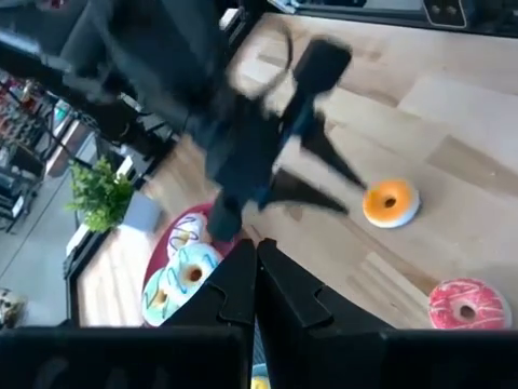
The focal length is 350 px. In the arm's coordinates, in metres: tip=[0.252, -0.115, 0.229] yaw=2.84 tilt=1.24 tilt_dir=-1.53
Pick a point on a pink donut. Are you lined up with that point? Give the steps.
Pink donut: at (467, 306)
Spot straight below the gripper: below the picture
Gap right in the picture ~ 0.015 m
Gap up in the picture ~ 0.050 m
Picture right, in the arm's axes = (cos(yaw), sin(yaw)) = (cos(2.84), sin(2.84)) = (-0.955, 0.297)
Picture up, in the arm's axes = (-sin(yaw), cos(yaw)) = (-0.297, -0.955)
Move = gap right * picture right + gap up * picture up = 0.015 * (-0.955, 0.297) + 0.050 * (-0.297, -0.955) = (-0.029, -0.043) m
Target = tip + move = (0.252, -0.115) + (-0.029, -0.043) = (0.223, -0.158) m
Length of the move = sqrt((-0.029)**2 + (-0.043)**2) = 0.052 m
Lined up (within 0.02 m)? 0.052 >= 0.02, so no
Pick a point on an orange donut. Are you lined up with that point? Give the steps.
Orange donut: at (391, 198)
Spot straight below the gripper: below the picture
Gap right in the picture ~ -0.002 m
Gap up in the picture ~ 0.160 m
Picture right, in the arm's axes = (cos(yaw), sin(yaw)) = (cos(2.84), sin(2.84)) = (-0.955, 0.297)
Picture up, in the arm's axes = (-sin(yaw), cos(yaw)) = (-0.297, -0.955)
Move = gap right * picture right + gap up * picture up = -0.002 * (-0.955, 0.297) + 0.160 * (-0.297, -0.955) = (-0.046, -0.153) m
Target = tip + move = (0.252, -0.115) + (-0.046, -0.153) = (0.206, -0.268) m
Length of the move = sqrt((-0.046)**2 + (-0.153)**2) = 0.160 m
Lined up (within 0.02 m)? 0.160 >= 0.02, so no
